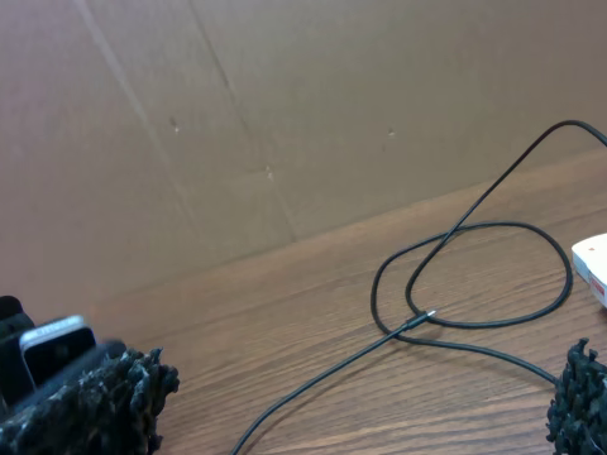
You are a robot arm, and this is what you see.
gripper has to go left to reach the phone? Yes
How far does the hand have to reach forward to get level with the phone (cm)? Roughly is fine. 15
